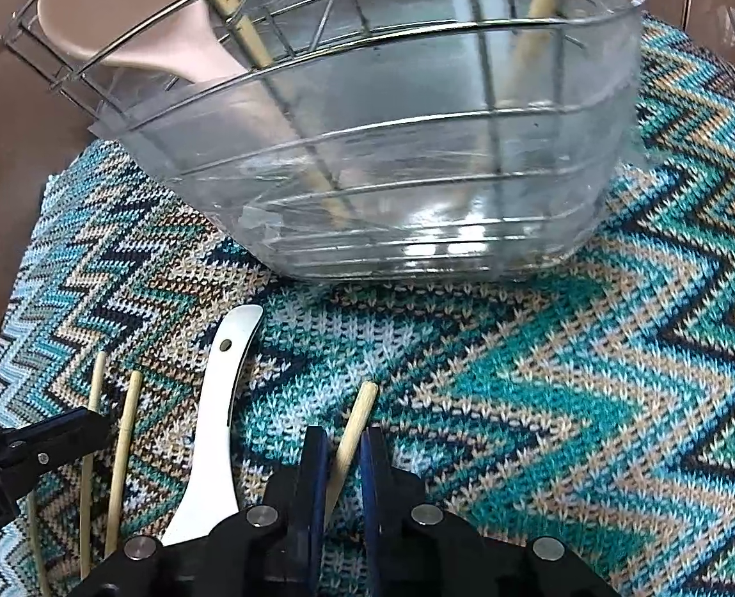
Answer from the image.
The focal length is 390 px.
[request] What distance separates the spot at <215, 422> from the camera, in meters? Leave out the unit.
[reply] 0.127
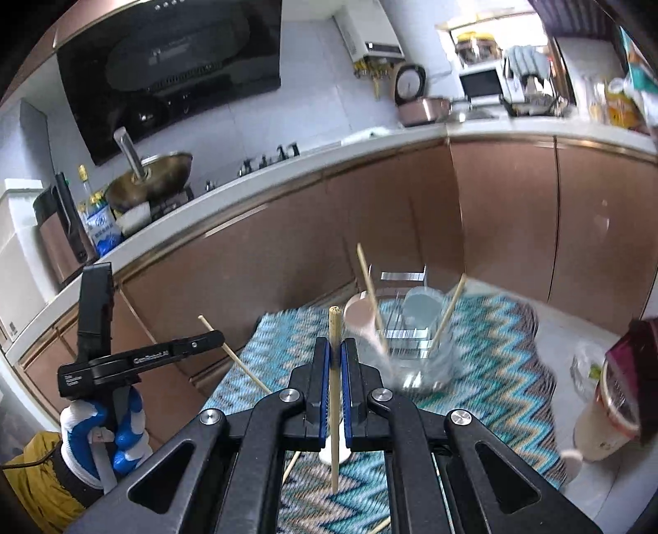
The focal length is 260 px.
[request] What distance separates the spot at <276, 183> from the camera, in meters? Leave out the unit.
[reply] 0.573
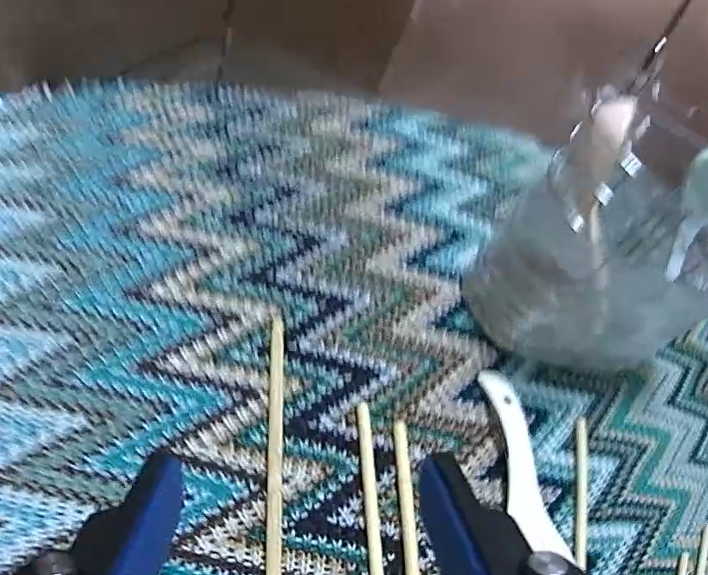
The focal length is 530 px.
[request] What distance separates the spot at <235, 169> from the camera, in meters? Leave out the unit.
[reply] 0.297
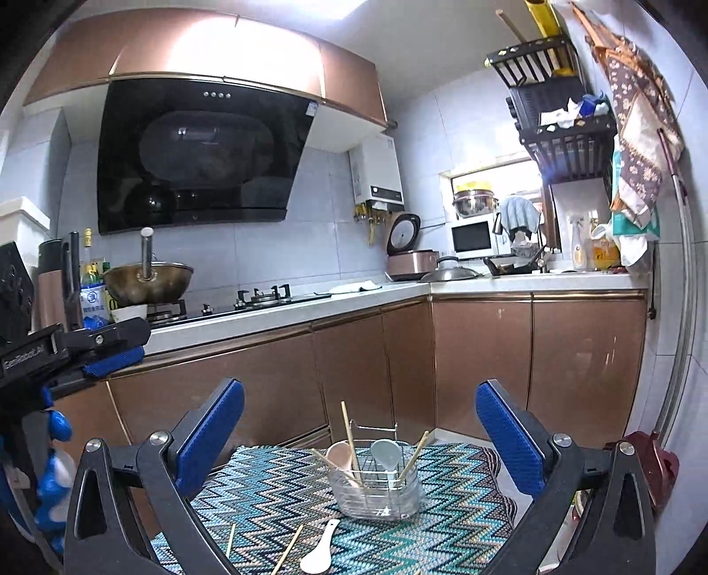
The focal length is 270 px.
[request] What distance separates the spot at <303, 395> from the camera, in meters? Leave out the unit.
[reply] 0.739
